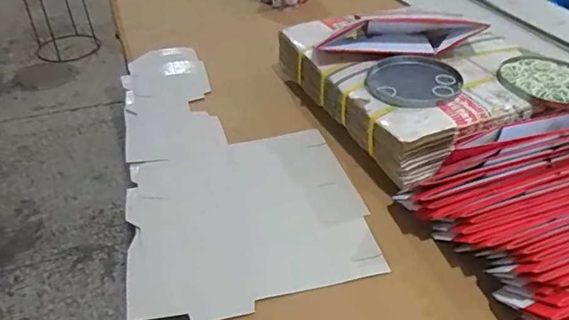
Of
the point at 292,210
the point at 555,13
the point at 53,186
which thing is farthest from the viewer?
the point at 53,186

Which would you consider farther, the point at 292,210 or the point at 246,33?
the point at 246,33

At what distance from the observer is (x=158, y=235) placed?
0.788m

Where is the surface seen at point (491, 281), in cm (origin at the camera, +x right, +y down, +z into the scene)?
(29.6, 17.4, 69.0)

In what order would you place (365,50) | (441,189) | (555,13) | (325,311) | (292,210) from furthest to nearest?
1. (555,13)
2. (365,50)
3. (292,210)
4. (441,189)
5. (325,311)

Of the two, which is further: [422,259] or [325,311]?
[422,259]

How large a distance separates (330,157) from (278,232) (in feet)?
0.686

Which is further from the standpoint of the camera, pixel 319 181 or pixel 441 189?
pixel 319 181

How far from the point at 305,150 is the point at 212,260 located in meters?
0.315

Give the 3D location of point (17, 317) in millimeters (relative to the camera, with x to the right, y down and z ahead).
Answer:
(-833, 493, 1530)

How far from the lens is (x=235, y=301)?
26.21 inches

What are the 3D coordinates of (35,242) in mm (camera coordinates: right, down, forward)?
(-908, 302, 1795)

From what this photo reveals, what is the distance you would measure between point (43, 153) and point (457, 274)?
85.22 inches

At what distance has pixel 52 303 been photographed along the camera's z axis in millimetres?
1551

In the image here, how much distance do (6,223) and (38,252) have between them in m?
0.261

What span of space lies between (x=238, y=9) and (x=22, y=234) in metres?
1.184

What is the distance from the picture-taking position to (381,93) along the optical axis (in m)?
0.868

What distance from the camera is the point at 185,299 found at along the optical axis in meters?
0.669

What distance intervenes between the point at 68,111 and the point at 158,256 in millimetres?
2078

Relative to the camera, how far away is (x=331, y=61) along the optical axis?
99.4 cm

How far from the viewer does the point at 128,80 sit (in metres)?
1.200

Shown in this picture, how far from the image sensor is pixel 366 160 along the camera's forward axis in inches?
38.81

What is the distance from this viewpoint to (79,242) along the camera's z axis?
180.2cm
